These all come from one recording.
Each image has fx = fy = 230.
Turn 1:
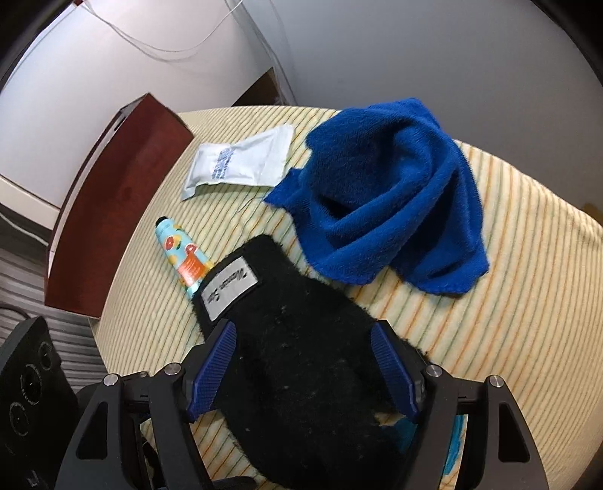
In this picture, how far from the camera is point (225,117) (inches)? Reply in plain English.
It's roughly 10.0 in from the lens.

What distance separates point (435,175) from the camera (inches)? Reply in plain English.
The depth is 3.5 in.

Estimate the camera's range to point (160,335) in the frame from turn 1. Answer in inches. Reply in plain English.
It's roughly 7.3 in from the lens.

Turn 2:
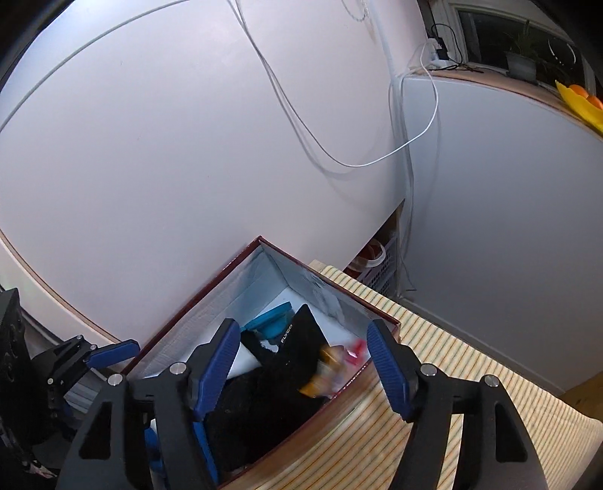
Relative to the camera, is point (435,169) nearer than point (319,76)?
No

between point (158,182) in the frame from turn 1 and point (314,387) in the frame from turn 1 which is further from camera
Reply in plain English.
Point (158,182) in the frame from turn 1 is farther.

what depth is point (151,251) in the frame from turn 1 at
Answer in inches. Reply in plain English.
Point (151,251) in the frame from turn 1 sits about 8.8 in away.

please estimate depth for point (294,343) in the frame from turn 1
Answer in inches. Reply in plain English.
Roughly 4.4 in.

